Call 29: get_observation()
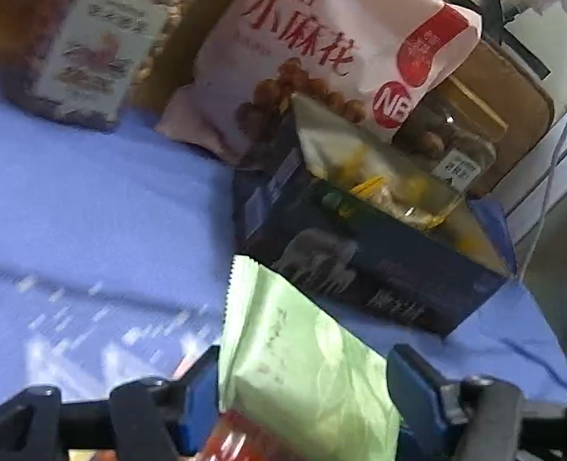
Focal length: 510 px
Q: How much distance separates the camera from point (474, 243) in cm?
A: 41.0 centimetres
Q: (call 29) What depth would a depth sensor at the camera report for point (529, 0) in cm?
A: 46.7 centimetres
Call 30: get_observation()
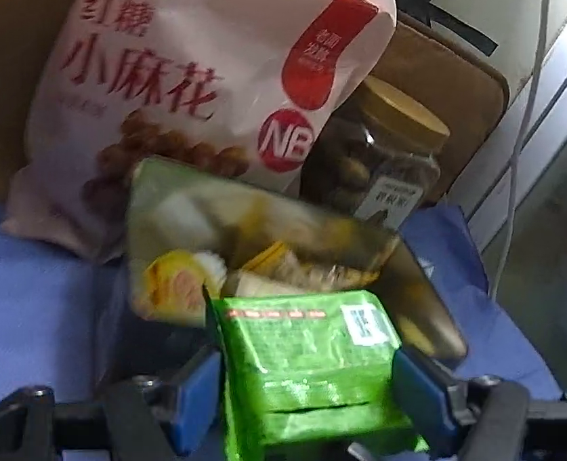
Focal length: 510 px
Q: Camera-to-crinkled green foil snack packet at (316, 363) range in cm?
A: 14.7 centimetres
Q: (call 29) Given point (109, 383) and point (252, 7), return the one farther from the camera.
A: point (252, 7)
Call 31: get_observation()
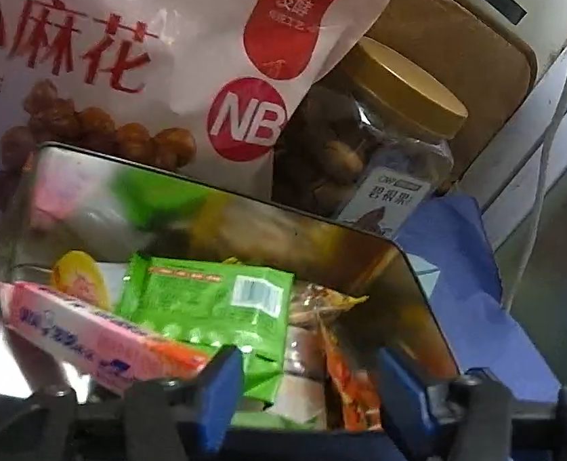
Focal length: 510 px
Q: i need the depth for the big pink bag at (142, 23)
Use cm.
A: 20.2 centimetres
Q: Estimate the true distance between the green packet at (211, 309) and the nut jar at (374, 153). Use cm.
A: 14.0 centimetres
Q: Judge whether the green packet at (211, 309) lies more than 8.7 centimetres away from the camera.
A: yes
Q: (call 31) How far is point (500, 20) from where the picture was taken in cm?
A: 38.7 centimetres
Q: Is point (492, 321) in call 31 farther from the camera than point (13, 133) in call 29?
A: yes
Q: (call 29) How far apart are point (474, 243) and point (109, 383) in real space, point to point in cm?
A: 32.3 centimetres
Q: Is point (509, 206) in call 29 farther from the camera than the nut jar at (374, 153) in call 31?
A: yes
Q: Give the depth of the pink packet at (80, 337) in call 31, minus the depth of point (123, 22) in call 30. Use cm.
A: -8.9 centimetres
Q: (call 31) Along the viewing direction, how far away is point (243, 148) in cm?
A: 24.8 centimetres
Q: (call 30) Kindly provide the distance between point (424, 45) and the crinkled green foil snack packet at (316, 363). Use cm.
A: 37.0 centimetres
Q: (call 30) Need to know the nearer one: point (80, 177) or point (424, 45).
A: point (80, 177)
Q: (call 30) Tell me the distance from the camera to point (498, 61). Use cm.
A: 51.2 centimetres
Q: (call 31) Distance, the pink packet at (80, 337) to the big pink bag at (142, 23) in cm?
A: 13.3 centimetres
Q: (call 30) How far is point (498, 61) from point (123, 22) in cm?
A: 42.7 centimetres
